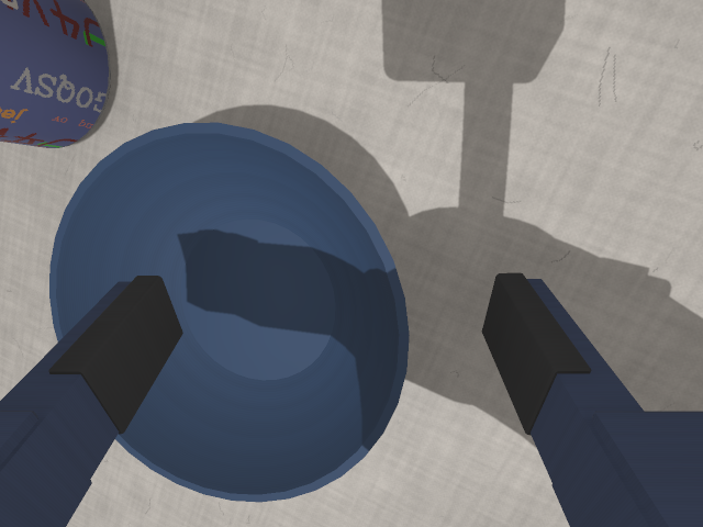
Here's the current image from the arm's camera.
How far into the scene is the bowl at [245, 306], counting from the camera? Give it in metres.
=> 0.146 metres
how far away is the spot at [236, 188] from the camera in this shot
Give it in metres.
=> 0.128 metres
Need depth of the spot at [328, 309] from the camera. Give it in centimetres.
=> 13.8 centimetres
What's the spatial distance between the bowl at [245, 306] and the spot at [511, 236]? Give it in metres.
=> 0.108 metres
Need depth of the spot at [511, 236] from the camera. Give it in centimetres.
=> 12.4 centimetres
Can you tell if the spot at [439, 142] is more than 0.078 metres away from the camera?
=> yes
